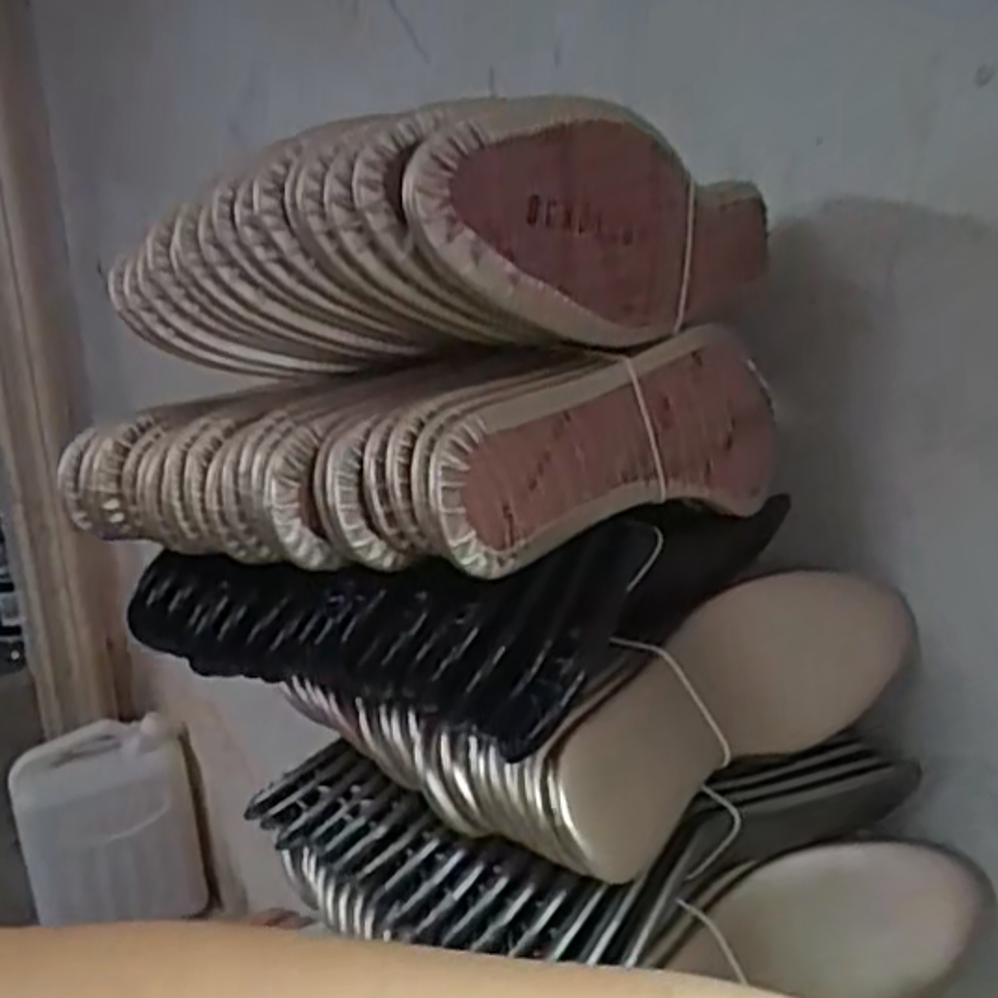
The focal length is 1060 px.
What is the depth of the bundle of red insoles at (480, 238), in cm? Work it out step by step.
Endpoints: (109, 276), (768, 218)
Real size ≈ 27.9 cm
Apparent size = √((768 − 109)² + (276 − 218)²) = 662 px
Distance from the camera = focal length × real size / apparent size = 1060 × 27.9 / 662 = 44.7 cm
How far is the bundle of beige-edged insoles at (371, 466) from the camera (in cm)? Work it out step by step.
Endpoints: (70, 519), (774, 412)
Real size ≈ 29.5 cm
Apparent size = √((774 − 70)² + (519 − 412)²) = 712 px
Distance from the camera = focal length × real size / apparent size = 1060 × 29.5 / 712 = 43.9 cm
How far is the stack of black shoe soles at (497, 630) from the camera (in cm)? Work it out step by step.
Endpoints: (127, 606), (768, 543)
Real size ≈ 27.3 cm
Apparent size = √((768 − 127)² + (606 − 543)²) = 644 px
Distance from the camera = focal length × real size / apparent size = 1060 × 27.3 / 644 = 44.9 cm
